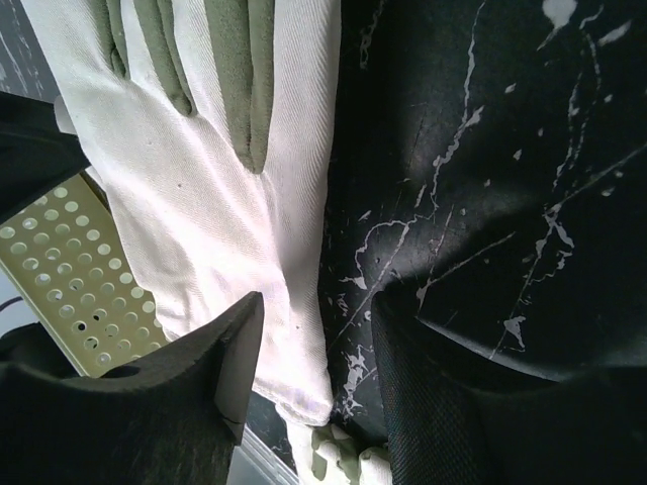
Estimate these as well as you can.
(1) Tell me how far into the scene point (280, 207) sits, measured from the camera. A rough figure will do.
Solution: 12 cm
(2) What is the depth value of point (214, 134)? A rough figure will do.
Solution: 13 cm
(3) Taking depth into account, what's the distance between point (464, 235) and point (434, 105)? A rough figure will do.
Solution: 4 cm
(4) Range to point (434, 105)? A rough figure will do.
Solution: 10 cm
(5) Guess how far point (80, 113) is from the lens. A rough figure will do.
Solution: 16 cm
